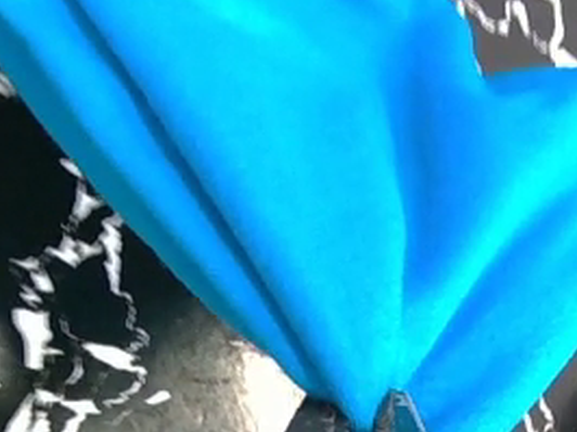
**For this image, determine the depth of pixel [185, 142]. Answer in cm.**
14.8 centimeters.

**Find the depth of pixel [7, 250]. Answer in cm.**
20.7 centimeters.

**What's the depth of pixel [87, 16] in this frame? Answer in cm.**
16.2 centimeters.

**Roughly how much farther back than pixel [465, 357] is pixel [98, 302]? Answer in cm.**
6.2 centimeters.

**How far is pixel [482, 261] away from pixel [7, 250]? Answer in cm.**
11.3 centimeters.

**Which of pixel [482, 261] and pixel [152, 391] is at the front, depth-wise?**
Pixel [482, 261].

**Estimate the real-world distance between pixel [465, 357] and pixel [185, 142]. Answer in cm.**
6.4 centimeters.

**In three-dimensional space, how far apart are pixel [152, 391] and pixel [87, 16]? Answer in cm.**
10.0 centimeters.

